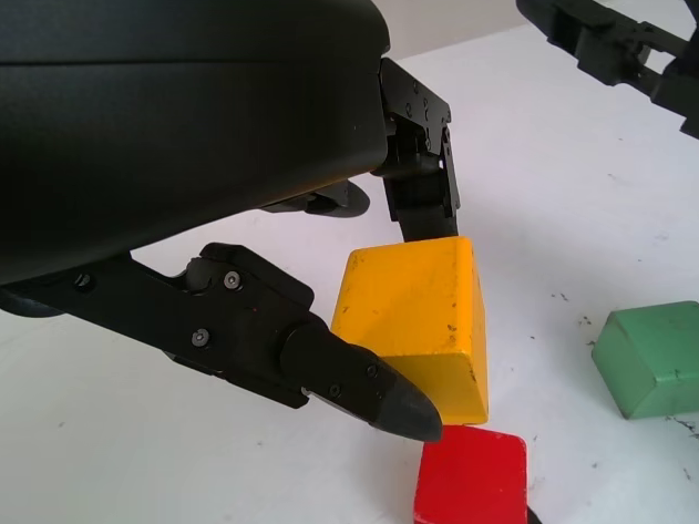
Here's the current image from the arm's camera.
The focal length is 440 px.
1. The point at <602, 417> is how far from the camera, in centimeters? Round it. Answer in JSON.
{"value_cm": 26}
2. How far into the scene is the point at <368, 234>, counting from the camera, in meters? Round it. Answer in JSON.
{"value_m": 0.39}
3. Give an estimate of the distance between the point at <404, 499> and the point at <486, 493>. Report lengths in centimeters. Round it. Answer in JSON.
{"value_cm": 7}
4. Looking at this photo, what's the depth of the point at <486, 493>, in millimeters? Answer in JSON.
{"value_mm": 193}
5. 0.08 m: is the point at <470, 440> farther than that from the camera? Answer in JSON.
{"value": true}
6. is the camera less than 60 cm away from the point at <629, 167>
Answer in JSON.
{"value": true}
